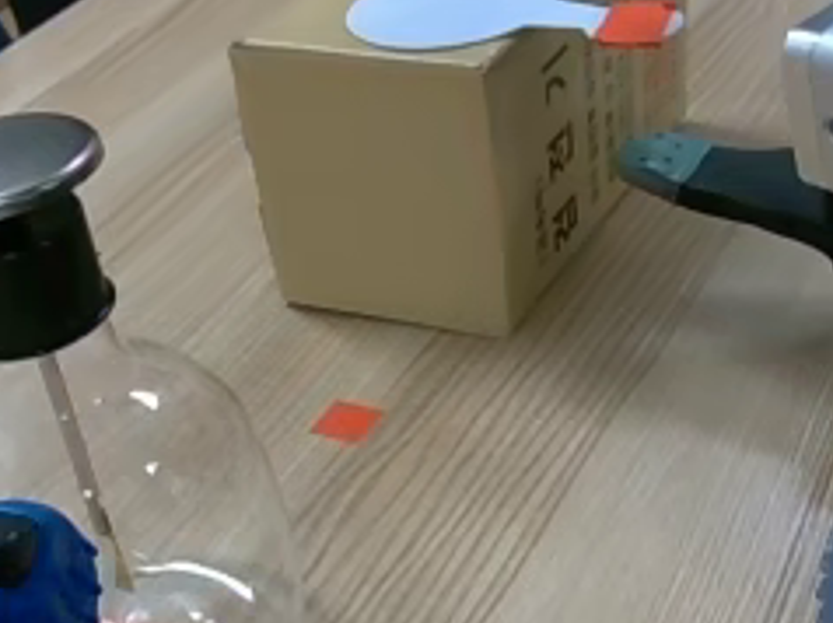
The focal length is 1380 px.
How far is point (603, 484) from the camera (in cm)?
41.1
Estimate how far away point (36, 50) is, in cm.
78.8
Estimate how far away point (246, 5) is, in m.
0.785
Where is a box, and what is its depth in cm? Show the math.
Position in the image: (435, 180)
Opposite edges: (287, 9), (584, 243)
Size in the image = √((584 - 287)² + (243 - 9)²) = 378 px
True size ≈ 13.5 cm
Distance from the camera = focal length × true size / size in the image = 1380 × 13.5 / 378 = 49.3 cm
